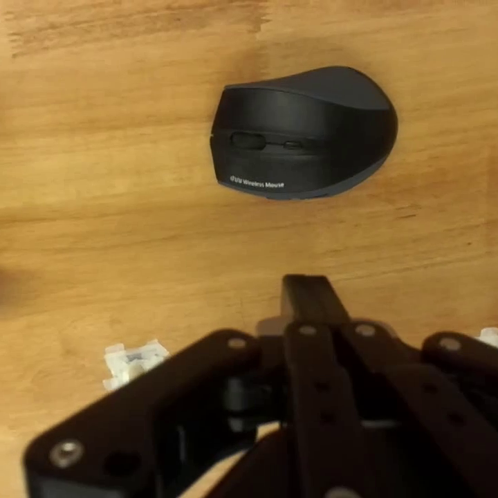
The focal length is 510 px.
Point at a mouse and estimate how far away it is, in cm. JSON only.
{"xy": [302, 139], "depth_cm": 25.5}
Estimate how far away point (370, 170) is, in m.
0.273
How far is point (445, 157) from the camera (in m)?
0.302
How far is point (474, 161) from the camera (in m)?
0.304
